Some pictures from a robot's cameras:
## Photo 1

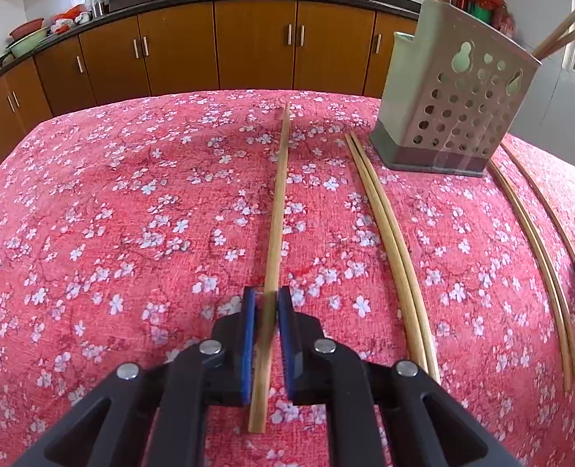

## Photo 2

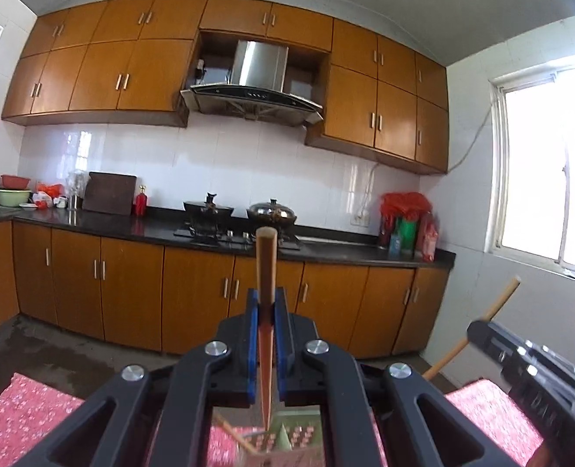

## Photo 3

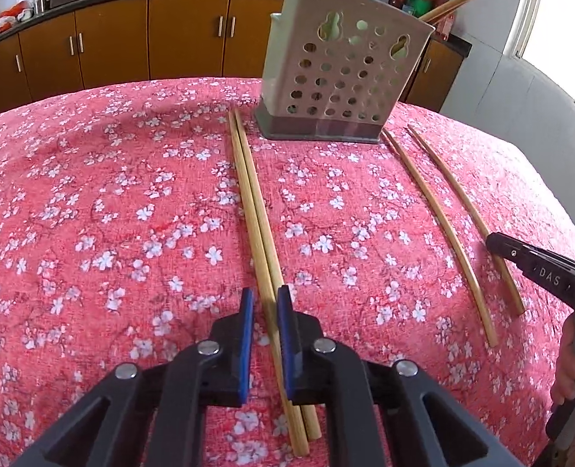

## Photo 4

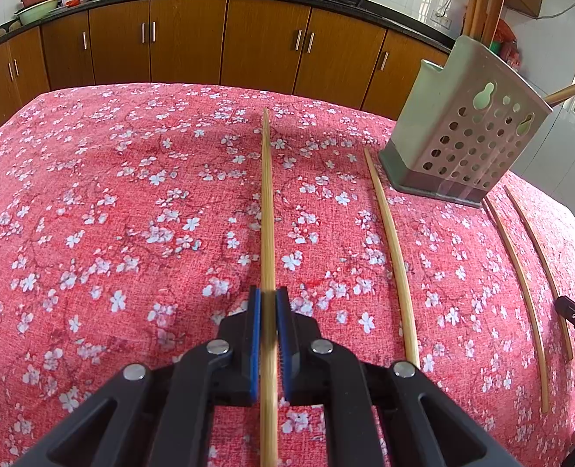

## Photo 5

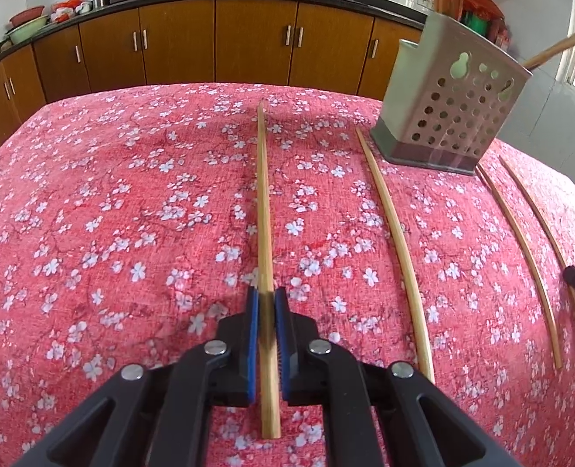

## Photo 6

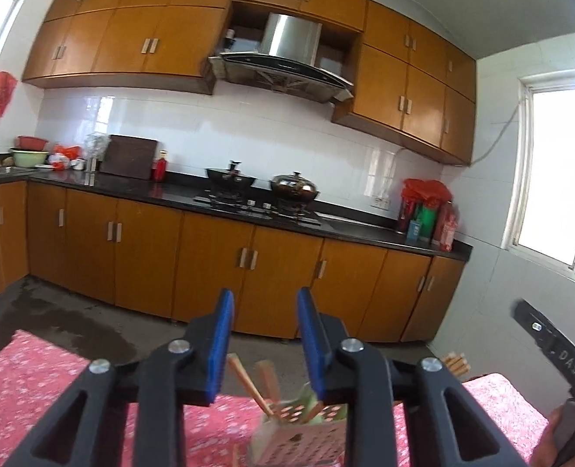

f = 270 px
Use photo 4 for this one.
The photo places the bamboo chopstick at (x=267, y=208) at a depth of 16.5cm.
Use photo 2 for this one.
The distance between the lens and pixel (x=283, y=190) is 200.9cm.
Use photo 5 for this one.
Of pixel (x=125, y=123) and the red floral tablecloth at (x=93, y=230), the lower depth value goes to the red floral tablecloth at (x=93, y=230).
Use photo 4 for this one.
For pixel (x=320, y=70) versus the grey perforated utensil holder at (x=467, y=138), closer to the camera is the grey perforated utensil holder at (x=467, y=138).
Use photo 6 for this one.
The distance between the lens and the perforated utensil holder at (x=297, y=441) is 24.4cm.
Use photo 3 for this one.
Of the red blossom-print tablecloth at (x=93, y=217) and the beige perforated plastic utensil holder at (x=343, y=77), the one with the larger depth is the beige perforated plastic utensil holder.
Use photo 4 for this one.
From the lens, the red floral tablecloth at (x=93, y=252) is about 12.2cm away.
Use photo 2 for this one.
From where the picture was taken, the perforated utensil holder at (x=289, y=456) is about 24.7cm away.
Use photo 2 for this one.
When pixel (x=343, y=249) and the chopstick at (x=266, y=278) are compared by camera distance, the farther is pixel (x=343, y=249).
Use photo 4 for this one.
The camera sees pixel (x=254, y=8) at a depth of 90.1cm.
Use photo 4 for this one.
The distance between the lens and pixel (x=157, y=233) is 14.0cm.
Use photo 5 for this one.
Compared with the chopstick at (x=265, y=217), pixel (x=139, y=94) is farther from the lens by 10.2cm.
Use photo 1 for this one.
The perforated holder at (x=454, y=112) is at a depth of 16.8cm.
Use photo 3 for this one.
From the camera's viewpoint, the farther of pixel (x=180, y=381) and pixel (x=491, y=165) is pixel (x=491, y=165).
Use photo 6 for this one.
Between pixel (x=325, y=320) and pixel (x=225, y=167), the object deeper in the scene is pixel (x=225, y=167).
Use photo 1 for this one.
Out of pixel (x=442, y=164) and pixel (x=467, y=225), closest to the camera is pixel (x=467, y=225).
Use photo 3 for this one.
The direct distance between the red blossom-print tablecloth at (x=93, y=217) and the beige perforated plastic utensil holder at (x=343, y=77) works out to 22.1cm.
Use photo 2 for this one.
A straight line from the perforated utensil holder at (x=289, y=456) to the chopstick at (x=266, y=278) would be 29.7cm long.
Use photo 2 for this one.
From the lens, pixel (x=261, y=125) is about 190.4cm away.
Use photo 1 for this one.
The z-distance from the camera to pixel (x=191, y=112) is 24.8cm.
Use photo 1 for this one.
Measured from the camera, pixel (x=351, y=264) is 15.0cm away.
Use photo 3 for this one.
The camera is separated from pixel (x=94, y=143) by 18.3cm.
